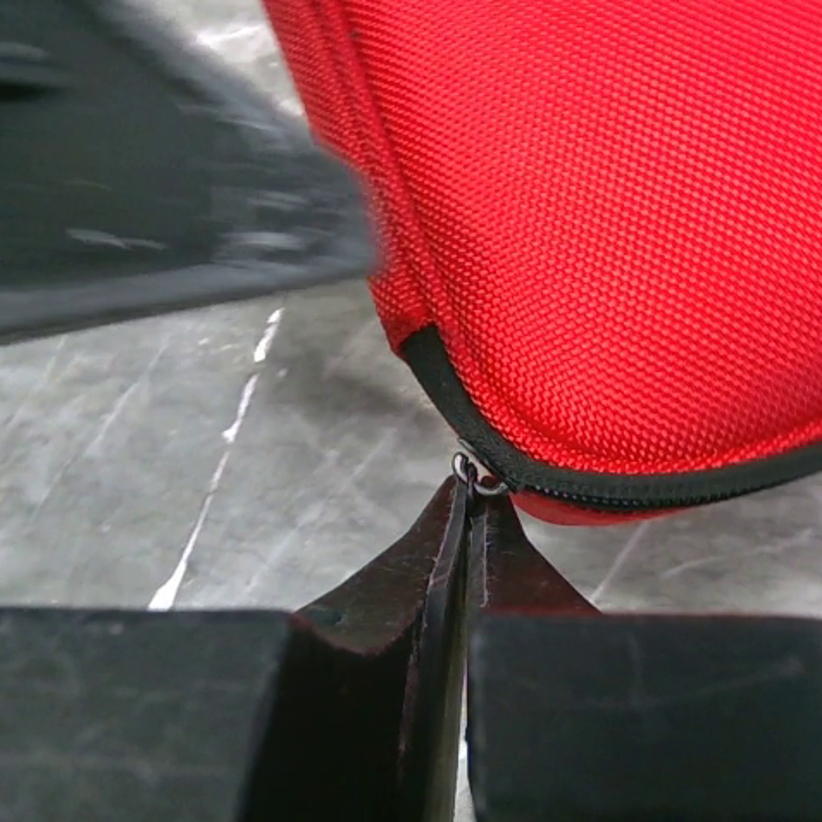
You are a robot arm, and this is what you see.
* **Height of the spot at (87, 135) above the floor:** 14 cm
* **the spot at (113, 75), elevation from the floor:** 14 cm
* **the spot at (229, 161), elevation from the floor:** 14 cm
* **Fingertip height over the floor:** 5 cm
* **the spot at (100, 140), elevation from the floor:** 14 cm
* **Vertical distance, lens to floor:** 20 cm
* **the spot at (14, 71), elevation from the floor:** 15 cm
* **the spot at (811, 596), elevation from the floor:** 0 cm
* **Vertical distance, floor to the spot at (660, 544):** 0 cm
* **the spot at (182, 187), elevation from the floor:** 14 cm
